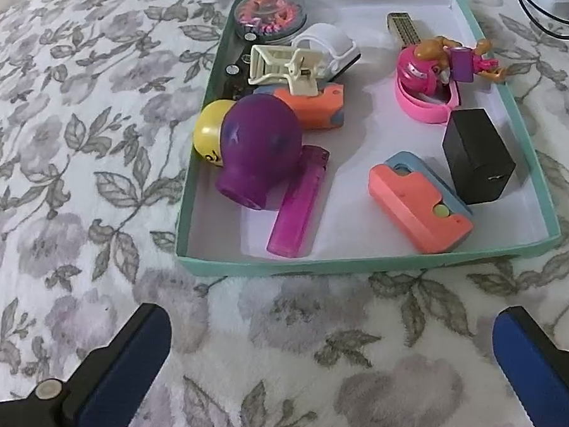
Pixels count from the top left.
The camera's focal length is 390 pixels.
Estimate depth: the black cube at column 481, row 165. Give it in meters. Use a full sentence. The depth of the black cube at column 481, row 165 is 0.223 m.
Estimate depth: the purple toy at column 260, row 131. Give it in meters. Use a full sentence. The depth of the purple toy at column 260, row 131 is 0.230 m.
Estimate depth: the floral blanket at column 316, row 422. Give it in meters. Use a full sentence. The depth of the floral blanket at column 316, row 422 is 0.190 m.
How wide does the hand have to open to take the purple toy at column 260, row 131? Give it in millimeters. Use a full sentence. The real width of the purple toy at column 260, row 131 is roughly 50 mm.
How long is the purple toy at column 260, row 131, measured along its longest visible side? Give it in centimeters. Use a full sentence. The longest side of the purple toy at column 260, row 131 is approximately 7.3 cm.
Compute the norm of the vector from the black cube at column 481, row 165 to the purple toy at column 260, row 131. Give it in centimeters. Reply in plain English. Straight-line distance, the black cube at column 481, row 165 to the purple toy at column 260, row 131: 13.6 cm.
